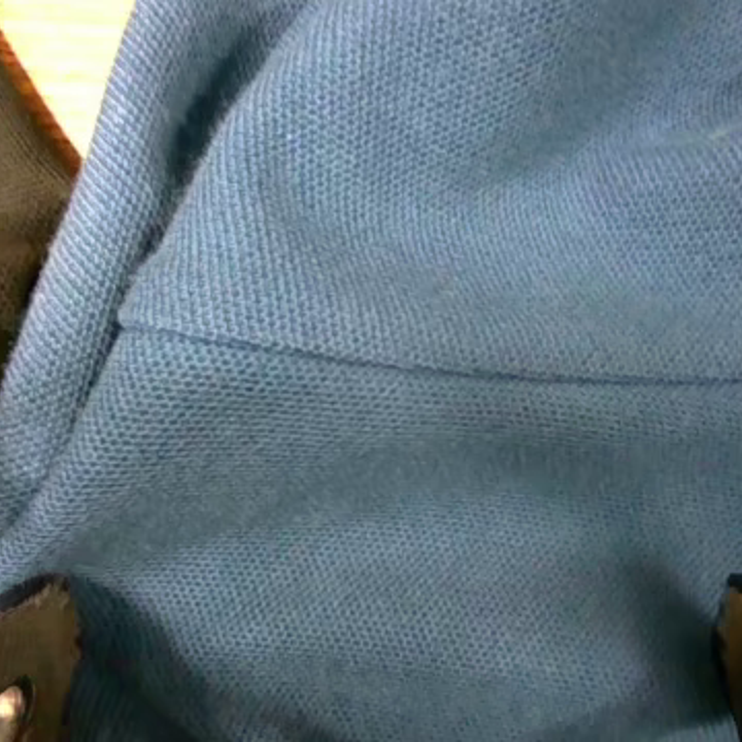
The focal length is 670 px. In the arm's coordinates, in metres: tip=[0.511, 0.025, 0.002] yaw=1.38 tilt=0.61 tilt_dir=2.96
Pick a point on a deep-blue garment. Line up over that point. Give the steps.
Deep-blue garment: pixel (545, 322)
Spot straight below the gripper: (394, 599)
Offset right in the image ≈ 0.022 m
Offset up in the image ≈ 0.042 m
Image right, in the arm's axes = (cos(yaw), sin(yaw)) = (cos(1.38), sin(1.38)) = (0.190, 0.982)
Image up, in the arm's axes = (-sin(yaw), cos(yaw)) = (-0.982, 0.190)
Move = offset right * image right + offset up * image up = 0.022 * (0.190, 0.982) + 0.042 * (-0.982, 0.190) = (-0.037, 0.030) m
Target = tip + move = (0.511, 0.025) + (-0.037, 0.030) = (0.474, 0.055) m
Length of the move = sqrt((-0.037)^2 + 0.030^2) = 0.048 m
Lined up to begin with (within 0.02 m)? 0.048 >= 0.02, so no
